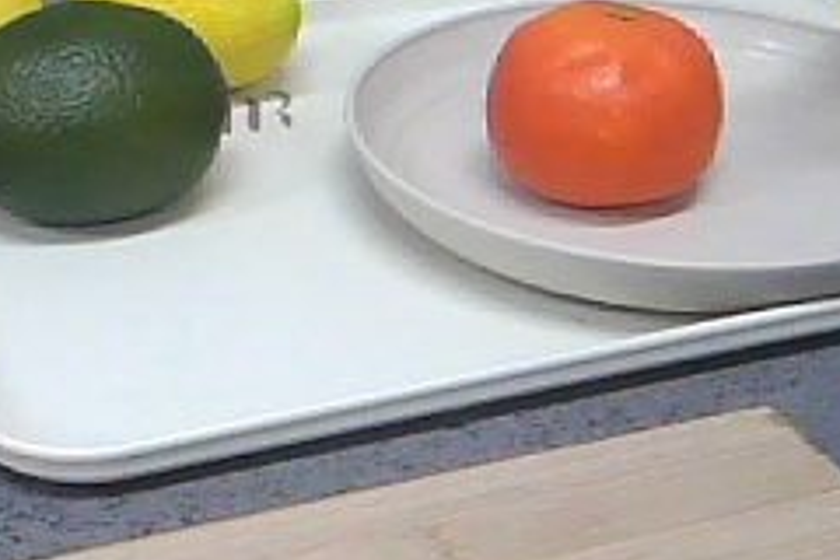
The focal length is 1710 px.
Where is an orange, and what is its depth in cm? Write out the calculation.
Position in the image: (607, 99)
Edges: (488, 103), (722, 103)
Span in pixels = 722 - 488 = 234 px
Physical span ~ 6.8 cm
Depth = focal length * physical span / span in pixels = 1710 * 6.8 / 234 = 49.7 cm
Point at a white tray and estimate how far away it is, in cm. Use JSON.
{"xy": [264, 316], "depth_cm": 46.5}
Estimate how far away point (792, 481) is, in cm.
38.2
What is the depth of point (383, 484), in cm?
40.3
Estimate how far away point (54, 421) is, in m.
0.419
